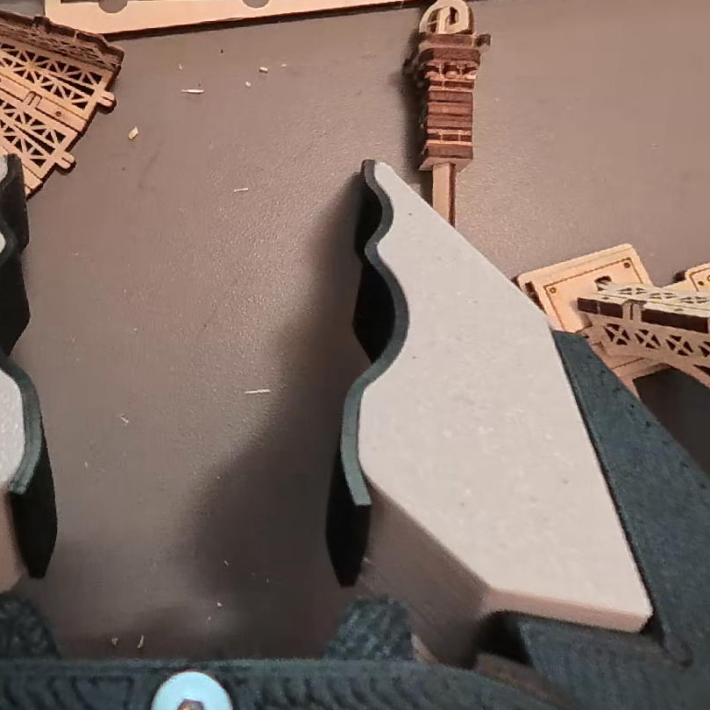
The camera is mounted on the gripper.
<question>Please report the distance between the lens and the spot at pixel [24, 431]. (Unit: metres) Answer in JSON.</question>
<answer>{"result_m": 0.072}</answer>
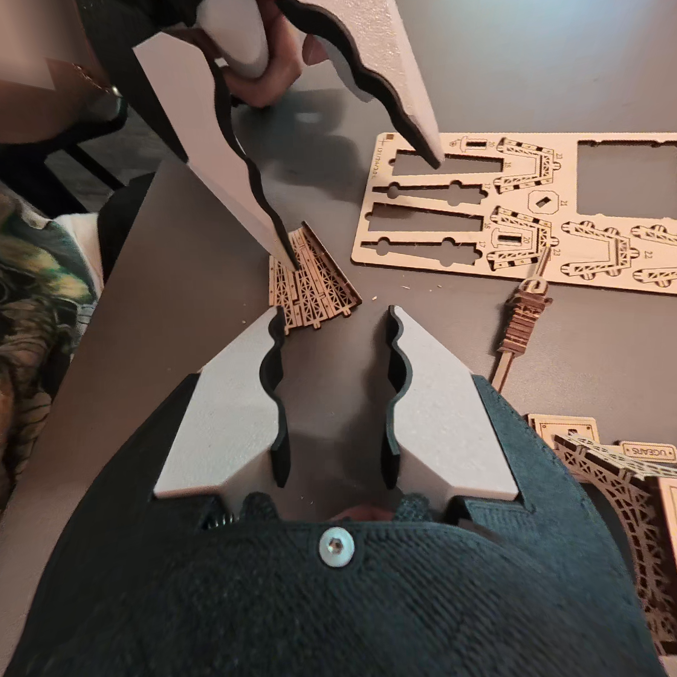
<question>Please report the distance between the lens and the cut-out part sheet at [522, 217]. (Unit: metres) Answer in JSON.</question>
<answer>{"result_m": 0.157}</answer>
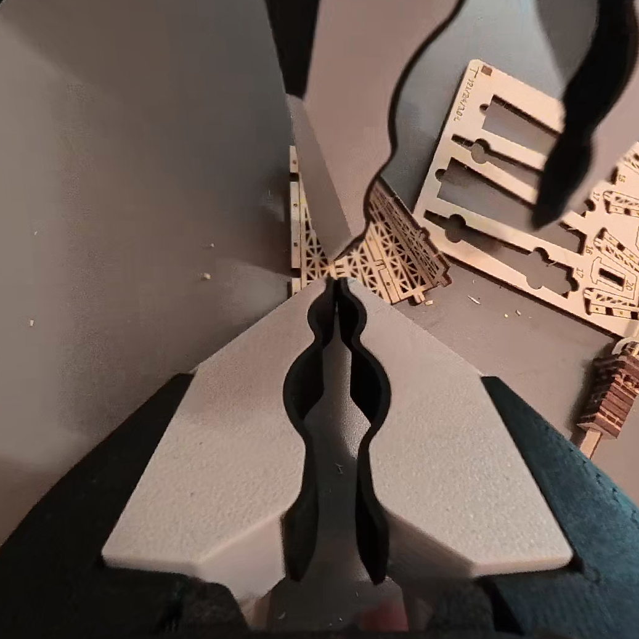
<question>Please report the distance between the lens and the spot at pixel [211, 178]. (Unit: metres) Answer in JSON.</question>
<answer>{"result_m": 0.164}</answer>
